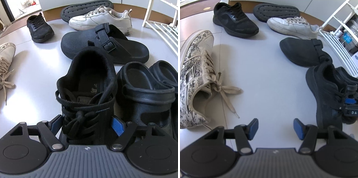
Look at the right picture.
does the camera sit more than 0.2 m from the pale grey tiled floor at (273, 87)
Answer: yep
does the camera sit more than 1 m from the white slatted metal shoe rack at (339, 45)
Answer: nope
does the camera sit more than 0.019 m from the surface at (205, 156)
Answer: yep
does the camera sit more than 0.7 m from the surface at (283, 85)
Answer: nope
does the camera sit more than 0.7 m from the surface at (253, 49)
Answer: nope
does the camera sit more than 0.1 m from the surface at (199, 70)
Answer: yep
